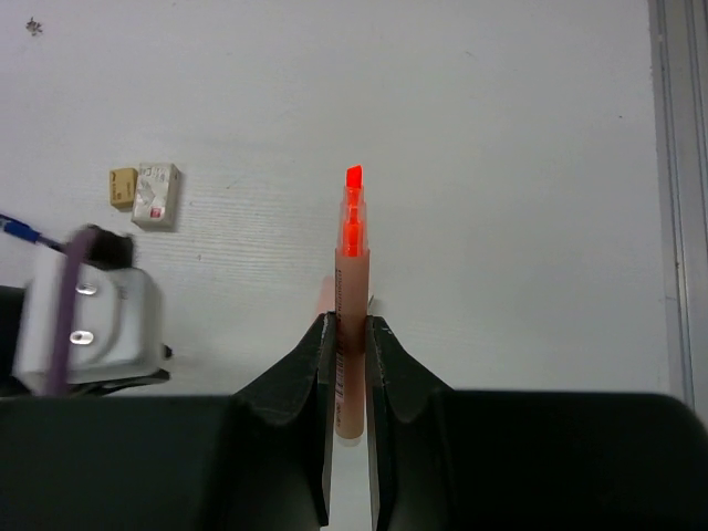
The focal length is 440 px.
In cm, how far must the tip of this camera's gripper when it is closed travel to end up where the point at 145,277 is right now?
8.8

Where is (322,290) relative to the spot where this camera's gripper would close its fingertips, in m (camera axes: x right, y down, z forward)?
(-0.023, 0.001, 0.214)

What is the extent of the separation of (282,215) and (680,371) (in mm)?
354

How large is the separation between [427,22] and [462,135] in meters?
0.13

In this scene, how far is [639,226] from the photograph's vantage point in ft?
1.23

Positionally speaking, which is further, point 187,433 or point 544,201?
point 544,201

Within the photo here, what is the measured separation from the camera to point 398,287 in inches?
14.32

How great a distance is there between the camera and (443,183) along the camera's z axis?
1.266 ft

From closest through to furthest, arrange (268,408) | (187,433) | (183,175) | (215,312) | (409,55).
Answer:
(187,433) < (268,408) < (215,312) < (183,175) < (409,55)

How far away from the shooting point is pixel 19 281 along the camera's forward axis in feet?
1.20

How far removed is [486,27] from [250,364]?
0.39 metres

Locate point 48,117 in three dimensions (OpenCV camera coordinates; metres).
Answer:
(-0.283, -0.137, 0.404)

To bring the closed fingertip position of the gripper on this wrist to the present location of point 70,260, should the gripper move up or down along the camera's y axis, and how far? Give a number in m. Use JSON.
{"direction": "up", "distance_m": 0.022}

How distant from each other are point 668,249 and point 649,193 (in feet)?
0.17

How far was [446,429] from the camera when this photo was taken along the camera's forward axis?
0.04m

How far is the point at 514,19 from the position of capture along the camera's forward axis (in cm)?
42.7

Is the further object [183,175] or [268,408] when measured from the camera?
[183,175]

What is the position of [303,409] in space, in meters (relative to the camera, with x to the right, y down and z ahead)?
(-0.007, 0.023, 0.068)

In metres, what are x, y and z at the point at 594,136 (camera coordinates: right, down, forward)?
(0.224, -0.117, 0.396)

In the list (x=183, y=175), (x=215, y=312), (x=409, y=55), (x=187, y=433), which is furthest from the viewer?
(x=409, y=55)

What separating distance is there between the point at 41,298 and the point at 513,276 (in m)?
0.33

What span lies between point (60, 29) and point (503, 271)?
0.48 m

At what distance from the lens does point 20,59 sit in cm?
41.9

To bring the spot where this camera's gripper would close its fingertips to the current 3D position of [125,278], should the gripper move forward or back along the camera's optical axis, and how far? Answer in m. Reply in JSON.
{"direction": "forward", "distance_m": 0.025}

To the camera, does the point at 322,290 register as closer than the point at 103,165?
Yes

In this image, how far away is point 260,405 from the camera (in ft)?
0.24

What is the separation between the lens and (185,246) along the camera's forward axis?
37.4 cm
